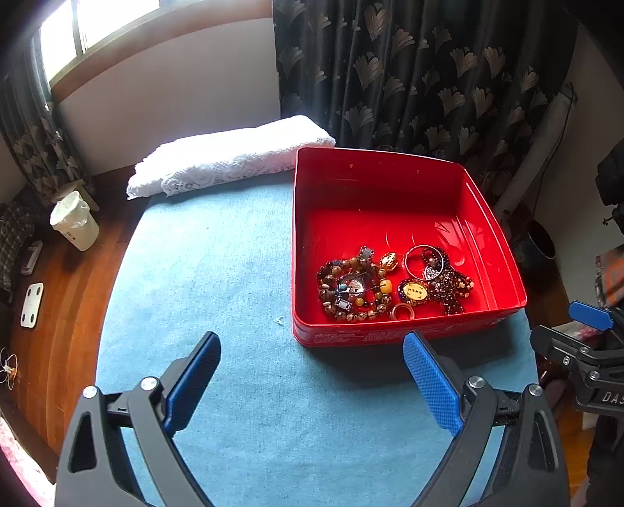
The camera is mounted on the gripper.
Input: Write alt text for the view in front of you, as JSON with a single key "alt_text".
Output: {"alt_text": "Open gripper facing a red box of bracelets and other jewelry on a table covered in blue cloth, in a room with a wooden floor"}
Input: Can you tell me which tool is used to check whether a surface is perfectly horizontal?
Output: A spirit level
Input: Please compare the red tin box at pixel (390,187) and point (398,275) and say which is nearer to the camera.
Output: point (398,275)
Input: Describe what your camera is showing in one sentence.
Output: A gripper with blue finger pads is open over a blue cloth-covered table that holds an open red box of beaded jewelry and a white lacy folded or rolled cloth, with dark patterned curtains behind.
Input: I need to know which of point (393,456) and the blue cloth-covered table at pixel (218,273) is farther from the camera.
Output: the blue cloth-covered table at pixel (218,273)
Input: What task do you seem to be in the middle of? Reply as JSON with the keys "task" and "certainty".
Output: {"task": "handling jewelry in an open box, perhaps picking pieces out or putting them in", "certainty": "low"}
